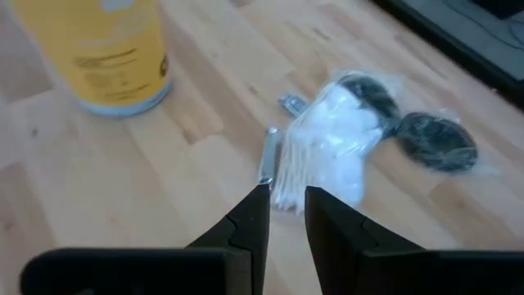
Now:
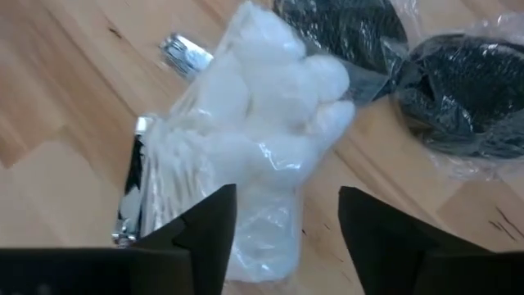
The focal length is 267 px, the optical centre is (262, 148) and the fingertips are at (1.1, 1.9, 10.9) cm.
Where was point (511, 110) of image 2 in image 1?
[453, 147]
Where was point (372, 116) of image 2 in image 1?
[387, 145]
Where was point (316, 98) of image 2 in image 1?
[364, 126]
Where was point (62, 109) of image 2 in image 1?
[223, 120]
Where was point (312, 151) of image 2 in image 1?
[366, 144]
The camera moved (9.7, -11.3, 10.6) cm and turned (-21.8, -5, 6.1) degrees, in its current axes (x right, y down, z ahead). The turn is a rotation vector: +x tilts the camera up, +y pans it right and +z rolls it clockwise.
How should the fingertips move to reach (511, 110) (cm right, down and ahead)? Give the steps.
Match in image 1: (453, 147)
Lens distortion: small
Without the rotation = (453, 147) rotated by (21.8, 5, -6.1) degrees = (505, 9)
Parallax in y = 9 - 110 = -101 px
Pixels from centre = 9 - 148 = -139 px
Depth = (focal length · move down - pixels from centre · move ahead) / parallax = (267 · (-11.3) - (-139) · 10.6) / (-101) = (-3017.1 - (-1473.4)) / (-101) = -1543.7 / (-101) = 15.3 cm
Right of the camera = (x - centre x) · depth / focal length = (511 - 262) · 15.3 / 267 = 14.3 cm
Down from the camera = (y - centre y) · depth / focal length = (110 - 148) · 15.3 / 267 = -2.2 cm
From the fingertips = (right, down, depth) - fingertips = (14.3, -2.2, 15.3) - (1.1, 1.9, 10.9) = (13.2, -4.1, 4.4) cm
Is that point where the fingertips would close? no
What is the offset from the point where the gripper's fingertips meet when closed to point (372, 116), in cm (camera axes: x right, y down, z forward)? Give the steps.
Match in image 1: (387, 145)
Lens distortion: small
Without the rotation = (387, 145) rotated by (21.8, 5, -6.1) degrees = (424, 18)
Parallax in y = 18 - 116 = -98 px
Pixels from centre = 18 - 148 = -130 px
Depth = (focal length · move down - pixels from centre · move ahead) / parallax = (267 · (-11.3) - (-130) · 10.6) / (-98) = (-3017.1 - (-1378)) / (-98) = -1639.1 / (-98) = 16.7 cm
Right of the camera = (x - centre x) · depth / focal length = (372 - 262) · 16.7 / 267 = 6.9 cm
Down from the camera = (y - centre y) · depth / focal length = (116 - 148) · 16.7 / 267 = -2.0 cm
From the fingertips = (right, down, depth) - fingertips = (6.9, -2.0, 16.7) - (1.1, 1.9, 10.9) = (5.8, -3.9, 5.8) cm
Is that point where the fingertips would close? no
